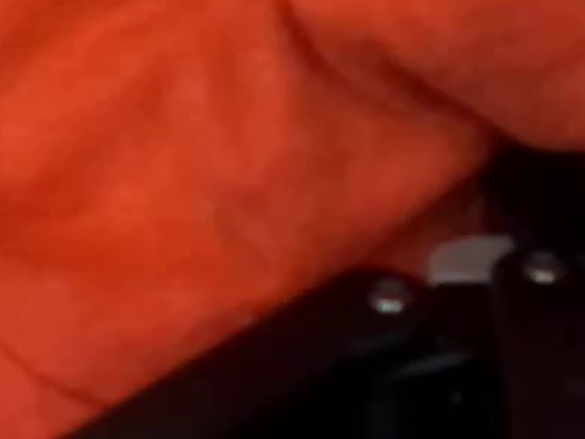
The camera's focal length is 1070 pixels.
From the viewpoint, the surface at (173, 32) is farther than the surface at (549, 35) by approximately 24 mm.
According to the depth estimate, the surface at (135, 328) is 159 mm from the camera.
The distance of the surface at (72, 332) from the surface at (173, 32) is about 46 mm.
